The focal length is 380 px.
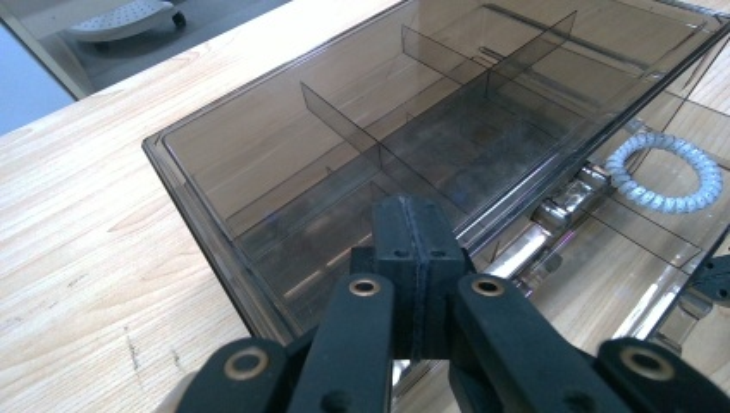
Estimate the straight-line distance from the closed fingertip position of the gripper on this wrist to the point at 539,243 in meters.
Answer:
0.058

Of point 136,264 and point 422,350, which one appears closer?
point 422,350

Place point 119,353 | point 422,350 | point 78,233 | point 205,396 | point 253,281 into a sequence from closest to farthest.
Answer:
point 205,396 < point 422,350 < point 253,281 < point 119,353 < point 78,233

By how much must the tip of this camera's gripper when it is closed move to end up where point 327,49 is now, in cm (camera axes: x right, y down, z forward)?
(-2.9, -8.8, 7.6)

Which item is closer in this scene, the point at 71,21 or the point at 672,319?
the point at 672,319

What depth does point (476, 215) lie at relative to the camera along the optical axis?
117 mm

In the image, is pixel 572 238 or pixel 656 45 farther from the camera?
pixel 572 238

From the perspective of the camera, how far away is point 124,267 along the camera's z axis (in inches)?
9.64

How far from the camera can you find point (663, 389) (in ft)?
0.161

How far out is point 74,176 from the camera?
300 millimetres

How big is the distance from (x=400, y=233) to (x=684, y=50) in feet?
0.522

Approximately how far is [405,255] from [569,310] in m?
0.162

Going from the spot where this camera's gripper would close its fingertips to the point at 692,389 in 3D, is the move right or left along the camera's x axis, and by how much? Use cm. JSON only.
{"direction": "right", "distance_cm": 3.4}

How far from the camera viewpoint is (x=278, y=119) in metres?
0.183

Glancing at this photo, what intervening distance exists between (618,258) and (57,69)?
4.692ft

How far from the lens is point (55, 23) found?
1063 mm

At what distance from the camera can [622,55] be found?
0.194 metres

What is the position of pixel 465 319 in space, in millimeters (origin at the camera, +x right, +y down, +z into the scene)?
(18, 20, 67)

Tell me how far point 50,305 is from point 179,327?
0.304ft

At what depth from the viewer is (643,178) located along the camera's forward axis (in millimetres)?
243

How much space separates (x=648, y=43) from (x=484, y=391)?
0.200 metres

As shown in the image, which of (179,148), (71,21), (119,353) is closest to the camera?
(179,148)

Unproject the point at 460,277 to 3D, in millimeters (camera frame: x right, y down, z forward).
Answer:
(20, 15, 77)

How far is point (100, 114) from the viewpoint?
345 millimetres

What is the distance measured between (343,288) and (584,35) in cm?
21.2

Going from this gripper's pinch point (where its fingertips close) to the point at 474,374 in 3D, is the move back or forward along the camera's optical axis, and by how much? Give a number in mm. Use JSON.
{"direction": "back", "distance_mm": 45}

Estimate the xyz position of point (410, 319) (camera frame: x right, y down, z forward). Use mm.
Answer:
(10, 24, 81)
